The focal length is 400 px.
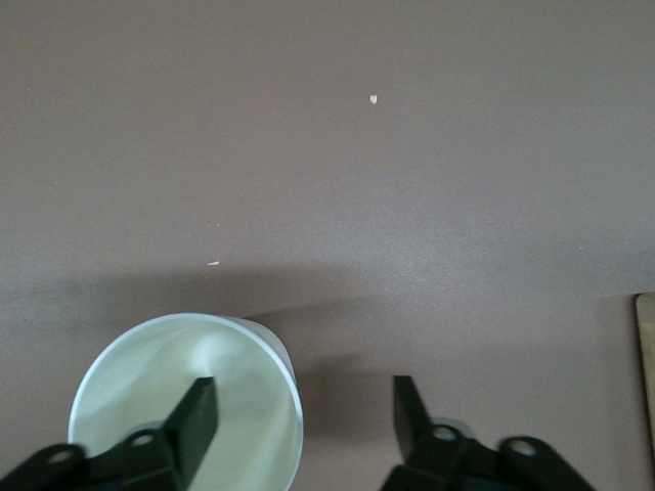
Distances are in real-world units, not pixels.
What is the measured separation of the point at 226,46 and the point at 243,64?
0.015 meters

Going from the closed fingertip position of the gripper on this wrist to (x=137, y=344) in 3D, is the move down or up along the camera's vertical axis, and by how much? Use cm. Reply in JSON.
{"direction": "up", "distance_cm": 2.5}

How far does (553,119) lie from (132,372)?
248 millimetres

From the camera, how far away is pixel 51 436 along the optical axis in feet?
0.668

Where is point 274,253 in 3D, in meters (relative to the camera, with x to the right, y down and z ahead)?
(-0.030, 0.003, 0.214)

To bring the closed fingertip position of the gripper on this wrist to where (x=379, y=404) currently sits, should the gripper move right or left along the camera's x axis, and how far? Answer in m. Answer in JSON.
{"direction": "right", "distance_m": 0.037}

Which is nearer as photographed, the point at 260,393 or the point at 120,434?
the point at 120,434

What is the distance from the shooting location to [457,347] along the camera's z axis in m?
0.211

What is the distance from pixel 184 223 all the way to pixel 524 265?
187mm

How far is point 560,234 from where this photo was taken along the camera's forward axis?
0.218 meters

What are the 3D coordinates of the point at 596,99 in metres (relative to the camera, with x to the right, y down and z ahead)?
(0.153, -0.085, 0.225)

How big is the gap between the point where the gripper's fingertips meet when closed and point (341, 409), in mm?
53

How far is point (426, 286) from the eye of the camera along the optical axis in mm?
214

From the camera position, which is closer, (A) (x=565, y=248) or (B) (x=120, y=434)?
(B) (x=120, y=434)

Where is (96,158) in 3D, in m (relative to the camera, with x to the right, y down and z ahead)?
(-0.129, -0.049, 0.217)

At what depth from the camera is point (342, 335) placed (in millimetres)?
211

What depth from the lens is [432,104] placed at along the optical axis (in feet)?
0.732

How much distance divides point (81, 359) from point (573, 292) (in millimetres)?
267

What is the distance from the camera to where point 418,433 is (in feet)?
0.380

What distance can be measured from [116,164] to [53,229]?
4.9 cm

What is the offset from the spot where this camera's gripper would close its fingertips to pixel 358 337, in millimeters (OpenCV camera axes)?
(26, -12, 47)

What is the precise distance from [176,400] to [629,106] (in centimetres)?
29.6

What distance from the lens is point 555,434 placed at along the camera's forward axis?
20.8 cm

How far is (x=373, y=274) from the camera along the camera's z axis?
8.43 inches

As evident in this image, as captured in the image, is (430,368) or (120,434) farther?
(430,368)
